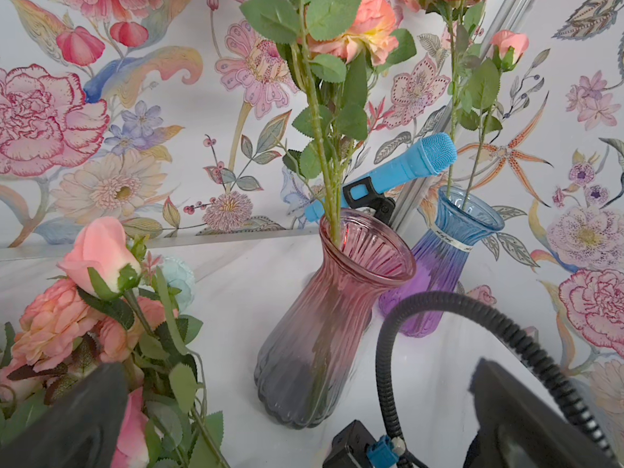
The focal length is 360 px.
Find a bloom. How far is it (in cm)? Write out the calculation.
Position in the image: (19, 121)
Opposite edges: (10, 173), (30, 65)
Size in the image = √((30 - 10)² + (173 - 65)²) = 110 px
True size ≈ 12.5 cm
Depth = focal length × true size / size in the image = 360 × 12.5 / 110 = 40.9 cm
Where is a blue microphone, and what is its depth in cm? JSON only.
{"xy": [430, 154], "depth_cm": 44.9}
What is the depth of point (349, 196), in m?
0.515
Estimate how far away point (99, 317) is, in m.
0.296
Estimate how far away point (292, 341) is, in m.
0.365
